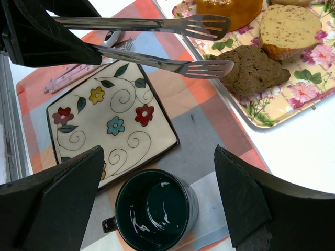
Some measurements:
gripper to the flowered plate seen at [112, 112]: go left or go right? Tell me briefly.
The flowered plate seen at [112, 112] is positioned to the gripper's left.
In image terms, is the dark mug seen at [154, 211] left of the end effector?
Yes
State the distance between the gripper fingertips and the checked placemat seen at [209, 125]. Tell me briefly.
Measured from the fingertips, the checked placemat seen at [209, 125] is 18.1 centimetres away.
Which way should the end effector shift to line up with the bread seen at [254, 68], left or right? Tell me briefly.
To bring the tool in line with the bread seen at [254, 68], nudge it right.
